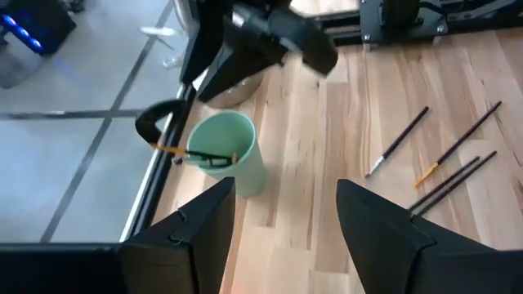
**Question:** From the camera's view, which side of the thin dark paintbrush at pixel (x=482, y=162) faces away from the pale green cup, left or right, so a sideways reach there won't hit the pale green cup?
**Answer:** Right.

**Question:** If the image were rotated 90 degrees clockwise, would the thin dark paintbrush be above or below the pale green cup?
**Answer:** Below.

